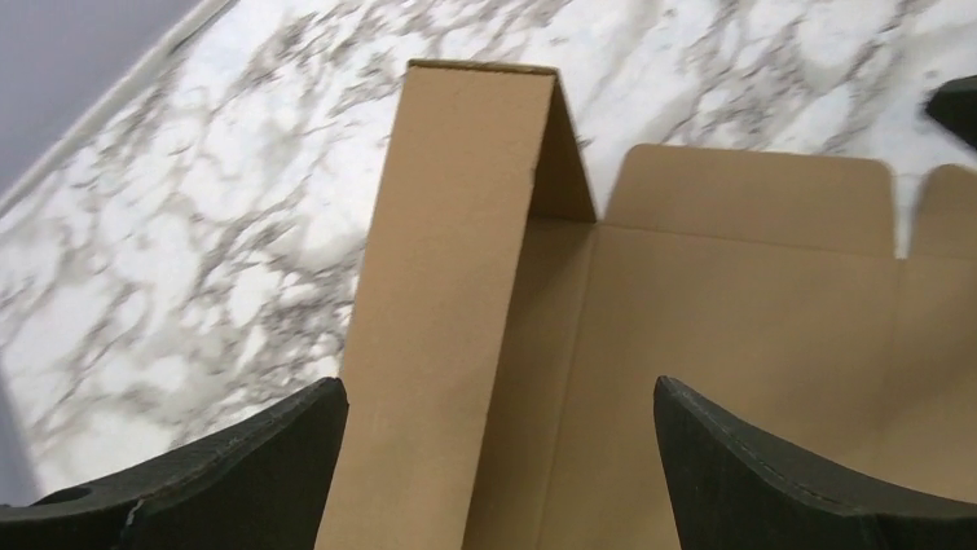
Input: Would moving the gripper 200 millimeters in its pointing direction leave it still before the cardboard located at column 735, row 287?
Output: No.
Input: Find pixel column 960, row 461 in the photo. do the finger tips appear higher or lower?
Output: Higher.
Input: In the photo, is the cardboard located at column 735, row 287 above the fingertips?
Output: Yes.
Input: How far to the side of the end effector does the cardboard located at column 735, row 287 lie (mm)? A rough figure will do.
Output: Right by 139 millimeters.
